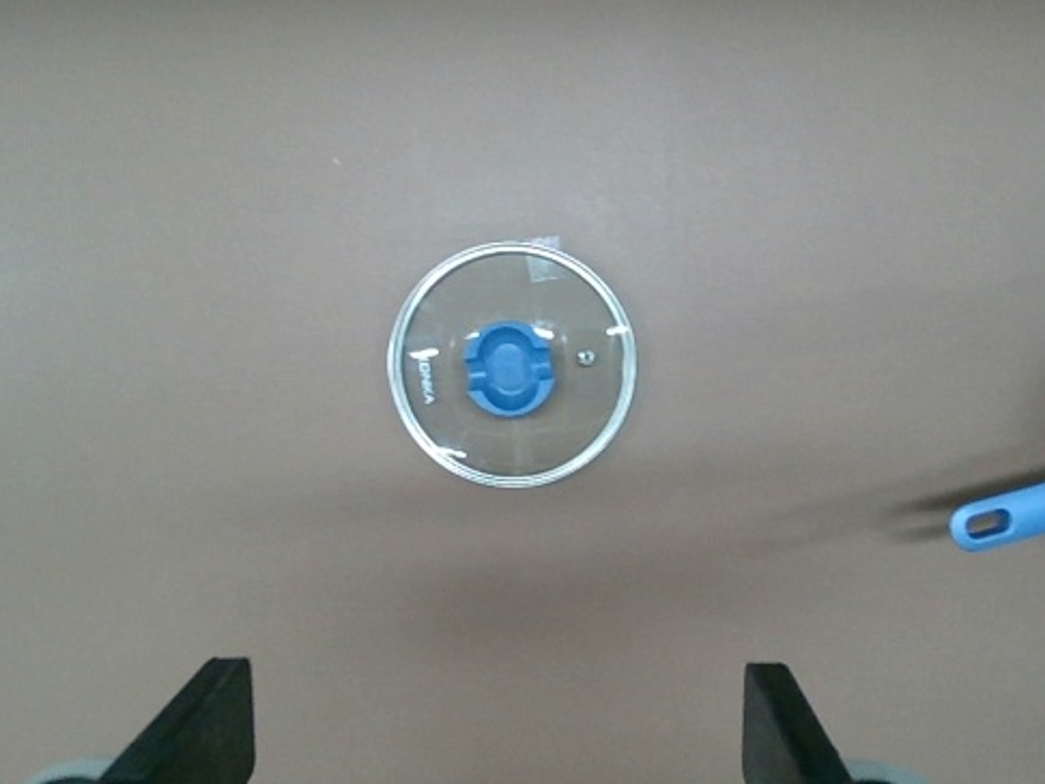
Input: To grasp the blue knob at x=508, y=359, what opening width is needed? (in cm) No need to be exact.
Output: Approx. 5 cm
